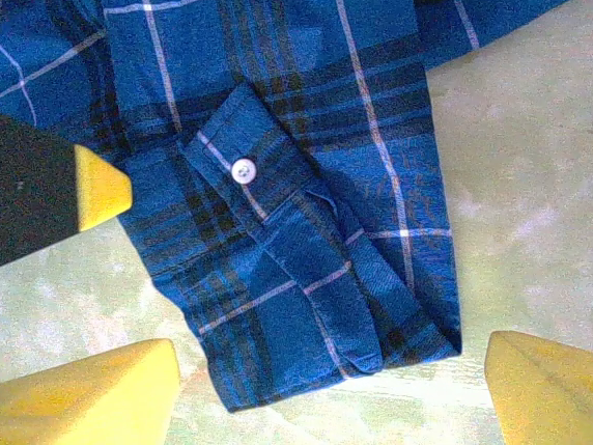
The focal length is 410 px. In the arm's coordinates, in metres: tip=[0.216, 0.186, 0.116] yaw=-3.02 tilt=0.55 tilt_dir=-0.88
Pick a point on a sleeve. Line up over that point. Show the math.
Sleeve: pixel (302, 248)
Going straight down, the gripper lands at: (398, 280)
Error right in the image: about -0.042 m
Error up in the image: about 0.015 m
Image right, in the arm's axes = (cos(yaw), sin(yaw)) = (cos(-3.02), sin(-3.02)) = (-0.993, -0.121)
Image up, in the arm's axes = (-sin(yaw), cos(yaw)) = (0.121, -0.993)
Move = error right * image right + error up * image up = -0.042 * (-0.993, -0.121) + 0.015 * (0.121, -0.993) = (0.044, -0.010) m
Target = tip + move = (0.216, 0.186) + (0.044, -0.010) = (0.260, 0.176) m
Length of the move = sqrt(0.044^2 + (-0.010)^2) = 0.045 m
Lined up before moving (within 0.02 m)? 0.045 >= 0.02, so no
